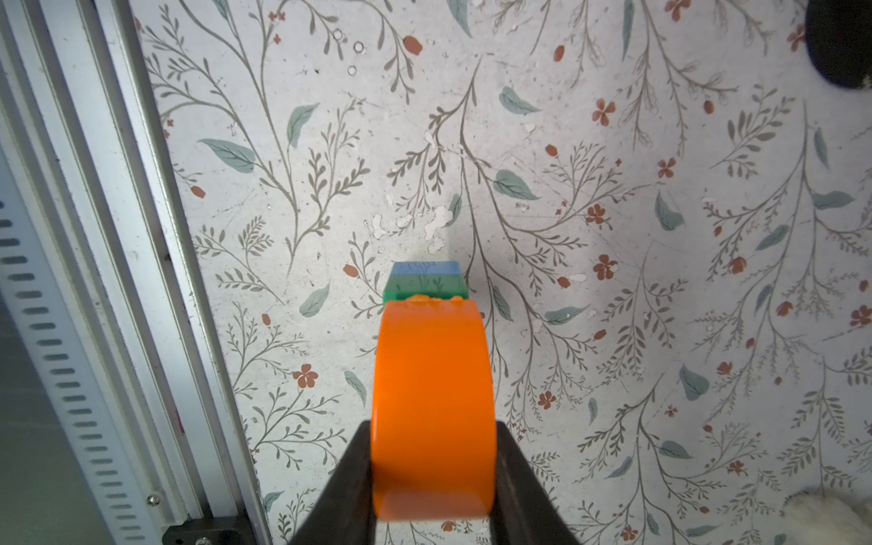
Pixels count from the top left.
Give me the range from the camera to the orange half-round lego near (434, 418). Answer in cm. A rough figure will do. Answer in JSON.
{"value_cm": 8}

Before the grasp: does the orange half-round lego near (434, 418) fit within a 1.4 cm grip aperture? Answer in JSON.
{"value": false}

